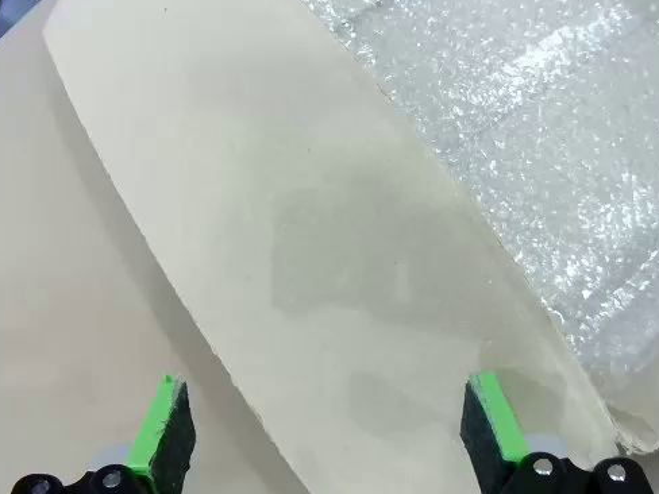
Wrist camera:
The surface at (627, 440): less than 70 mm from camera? nope
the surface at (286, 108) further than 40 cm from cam nope
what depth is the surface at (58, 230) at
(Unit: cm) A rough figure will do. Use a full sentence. The z-distance from the camera to the surface at (58, 230) is 26 cm.
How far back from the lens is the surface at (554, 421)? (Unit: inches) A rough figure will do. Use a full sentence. In camera coordinates, the surface at (554, 421) has a depth of 5 in.
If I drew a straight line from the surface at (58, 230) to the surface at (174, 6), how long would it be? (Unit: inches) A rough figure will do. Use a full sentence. Taking depth into account, the surface at (58, 230) and the surface at (174, 6) are 6 in apart.
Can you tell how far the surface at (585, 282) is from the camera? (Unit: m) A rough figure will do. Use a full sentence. The camera is separated from the surface at (585, 282) by 0.22 m.
